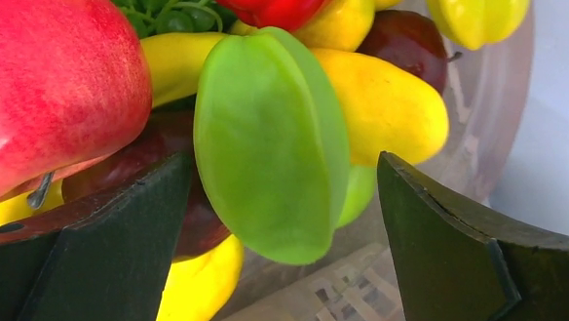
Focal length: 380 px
(1) If the red fruit seen at 406,39 were moved to exactly where the green fruit seen at 272,140 is, would it look smaller in the photo?
Solution: No.
(2) Suppose a person claims the green fruit seen at 272,140 is farther from the lens than the red fruit seen at 406,39. Is that person wrong or right?
Solution: Wrong.
(3) A tight bounding box around the red fruit seen at 406,39 must grow to also include the red apple seen at 64,88. Which side edge has to be pushed outward, the left or right one?
Solution: Left.
(4) On the horizontal interval spanning the centers of the green fruit seen at 272,140 and the red apple seen at 64,88, which end, left or right, is the green fruit seen at 272,140 at?
Solution: Right.
(5) If the photo were a map with north at the top, would the green fruit seen at 272,140 be north of the red apple seen at 64,88?
Solution: No.
(6) Loading items starting from the right side of the image, is the green fruit seen at 272,140 loaded after or before the red fruit seen at 406,39?
Solution: After.
